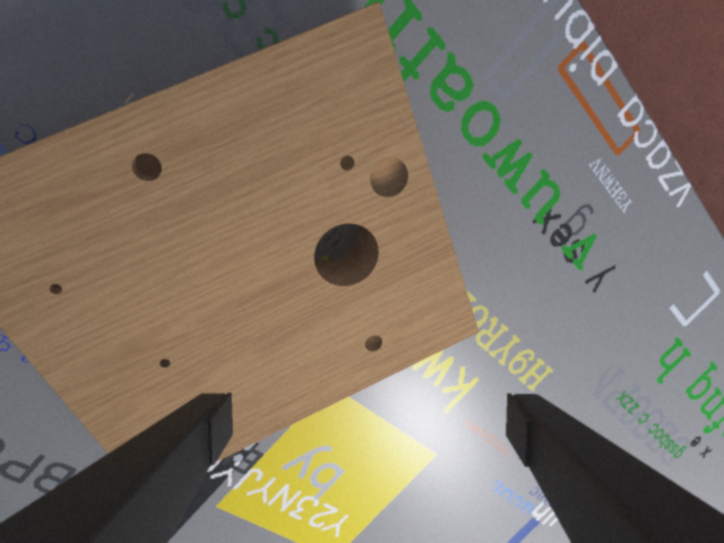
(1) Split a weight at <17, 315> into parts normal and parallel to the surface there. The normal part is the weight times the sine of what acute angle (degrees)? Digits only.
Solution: 90
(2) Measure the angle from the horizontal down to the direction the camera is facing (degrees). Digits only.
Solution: 63
